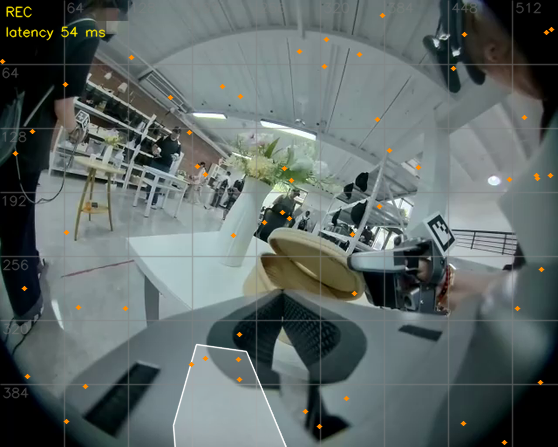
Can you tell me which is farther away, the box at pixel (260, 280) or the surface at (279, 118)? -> the surface at (279, 118)
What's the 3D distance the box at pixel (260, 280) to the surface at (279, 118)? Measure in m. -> 3.42 m
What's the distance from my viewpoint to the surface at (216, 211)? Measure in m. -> 4.50 m
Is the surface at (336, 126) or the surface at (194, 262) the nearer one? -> the surface at (194, 262)
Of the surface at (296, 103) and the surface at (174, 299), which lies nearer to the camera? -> the surface at (174, 299)
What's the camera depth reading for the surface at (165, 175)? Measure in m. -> 1.80 m
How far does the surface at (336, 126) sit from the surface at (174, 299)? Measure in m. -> 3.02 m
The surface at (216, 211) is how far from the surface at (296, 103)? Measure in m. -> 4.06 m
